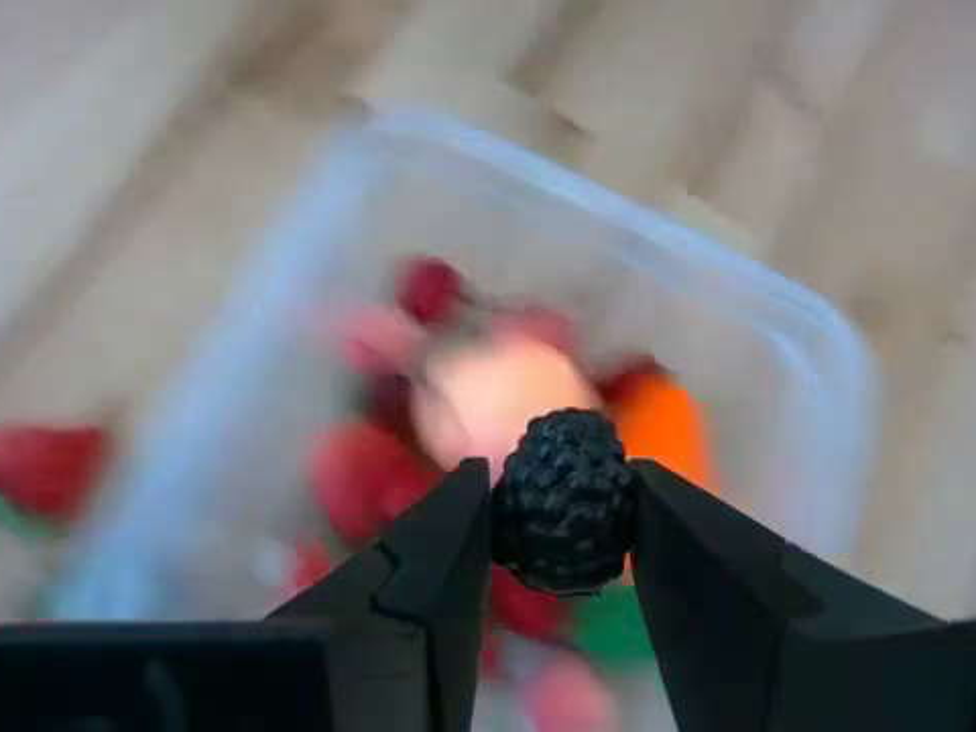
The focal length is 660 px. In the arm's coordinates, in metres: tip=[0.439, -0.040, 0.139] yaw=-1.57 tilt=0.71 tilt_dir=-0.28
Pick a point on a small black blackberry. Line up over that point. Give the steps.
Small black blackberry: pixel (562, 499)
Going straight down, the gripper lands at: (558, 488)
Offset right in the picture ~ -0.003 m
Offset up in the picture ~ -0.003 m
Picture right, in the arm's axes = (cos(yaw), sin(yaw)) = (cos(-1.57), sin(-1.57)) = (0.001, -1.000)
Picture up, in the arm's axes = (-sin(yaw), cos(yaw)) = (1.000, 0.001)
Move = offset right * picture right + offset up * picture up = -0.003 * (0.001, -1.000) + (-0.003) * (1.000, 0.001) = (-0.003, 0.003) m
Target = tip + move = (0.439, -0.040) + (-0.003, 0.003) = (0.436, -0.037) m
Length of the move = sqrt((-0.003)**2 + 0.003**2) = 0.004 m
Lined up before moving (within 0.02 m)? 0.004 < 0.02, so yes
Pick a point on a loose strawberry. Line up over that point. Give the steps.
Loose strawberry: pixel (37, 466)
Going straight down, the gripper lands at: (558, 488)
Offset right in the picture ~ -0.124 m
Offset up in the picture ~ 0.019 m
Picture right, in the arm's axes = (cos(yaw), sin(yaw)) = (cos(-1.57), sin(-1.57)) = (0.001, -1.000)
Picture up, in the arm's axes = (-sin(yaw), cos(yaw)) = (1.000, 0.001)
Move = offset right * picture right + offset up * picture up = -0.124 * (0.001, -1.000) + 0.019 * (1.000, 0.001) = (0.019, 0.124) m
Target = tip + move = (0.439, -0.040) + (0.019, 0.124) = (0.458, 0.084) m
Length of the move = sqrt(0.019**2 + 0.124**2) = 0.125 m
Lined up before moving (within 0.02 m)? 0.125 >= 0.02, so no
